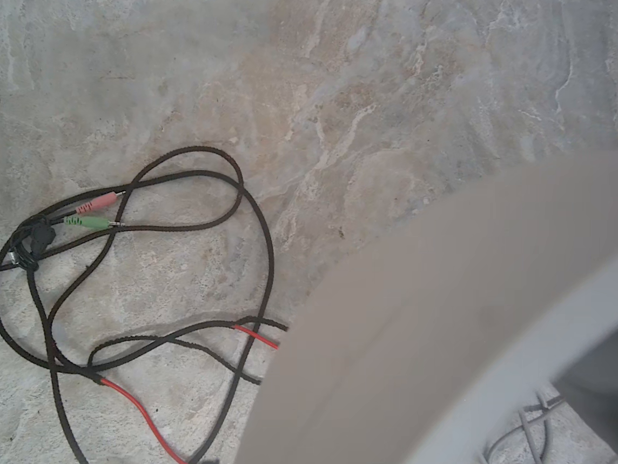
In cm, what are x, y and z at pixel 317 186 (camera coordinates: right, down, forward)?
(0.3, -3.8, 35.7)

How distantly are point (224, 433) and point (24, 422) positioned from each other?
15.6 centimetres

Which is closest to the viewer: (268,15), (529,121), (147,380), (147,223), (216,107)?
(147,380)

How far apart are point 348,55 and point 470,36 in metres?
0.14

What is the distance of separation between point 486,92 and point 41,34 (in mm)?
451

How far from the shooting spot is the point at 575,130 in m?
0.47

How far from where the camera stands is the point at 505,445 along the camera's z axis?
349mm

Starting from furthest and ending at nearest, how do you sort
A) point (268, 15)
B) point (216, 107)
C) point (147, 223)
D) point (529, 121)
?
point (529, 121) > point (268, 15) > point (216, 107) > point (147, 223)

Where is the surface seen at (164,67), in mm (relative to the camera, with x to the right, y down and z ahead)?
(-141, -147, 340)

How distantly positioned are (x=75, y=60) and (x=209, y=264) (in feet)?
0.72

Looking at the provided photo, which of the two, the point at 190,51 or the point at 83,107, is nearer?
the point at 83,107

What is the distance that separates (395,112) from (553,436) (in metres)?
0.32

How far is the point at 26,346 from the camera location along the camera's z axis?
239 mm

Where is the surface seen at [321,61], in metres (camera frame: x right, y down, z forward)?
(0.006, -0.159, 0.396)

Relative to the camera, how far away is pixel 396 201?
0.38m

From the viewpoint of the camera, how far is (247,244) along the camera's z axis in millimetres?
320

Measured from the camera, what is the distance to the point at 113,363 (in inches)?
9.90

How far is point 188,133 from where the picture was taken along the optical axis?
0.33 meters

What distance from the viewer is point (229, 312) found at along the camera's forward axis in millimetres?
299

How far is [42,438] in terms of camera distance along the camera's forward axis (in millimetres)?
226

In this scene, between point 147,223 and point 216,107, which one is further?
point 216,107

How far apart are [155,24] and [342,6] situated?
0.647 ft

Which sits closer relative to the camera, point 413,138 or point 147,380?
point 147,380
